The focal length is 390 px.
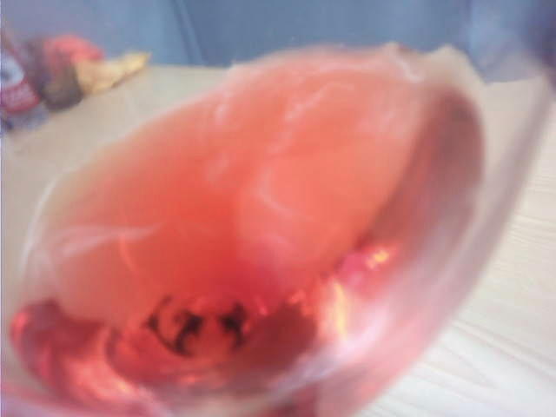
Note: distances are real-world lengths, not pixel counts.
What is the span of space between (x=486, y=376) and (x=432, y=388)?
33 mm

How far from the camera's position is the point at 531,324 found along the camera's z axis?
261mm

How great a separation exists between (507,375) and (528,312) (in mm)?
52

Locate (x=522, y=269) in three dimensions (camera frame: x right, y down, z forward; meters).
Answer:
(0.179, 0.047, 0.297)

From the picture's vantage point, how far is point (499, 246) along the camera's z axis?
1.048 feet

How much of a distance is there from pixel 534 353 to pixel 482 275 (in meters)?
0.067

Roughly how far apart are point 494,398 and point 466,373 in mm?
19

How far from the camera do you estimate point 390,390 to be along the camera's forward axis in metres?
0.247

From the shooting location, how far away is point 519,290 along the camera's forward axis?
28.4cm

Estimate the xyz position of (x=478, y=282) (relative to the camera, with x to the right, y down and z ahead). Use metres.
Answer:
(0.146, 0.056, 0.296)

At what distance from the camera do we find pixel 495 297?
283mm

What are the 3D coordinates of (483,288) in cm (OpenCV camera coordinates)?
(14.7, 6.0, 29.1)

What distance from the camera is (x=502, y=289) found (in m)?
0.287

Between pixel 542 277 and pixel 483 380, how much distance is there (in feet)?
0.325

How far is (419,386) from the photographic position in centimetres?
24.5

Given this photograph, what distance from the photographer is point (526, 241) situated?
0.317 meters

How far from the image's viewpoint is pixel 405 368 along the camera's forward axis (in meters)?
0.256
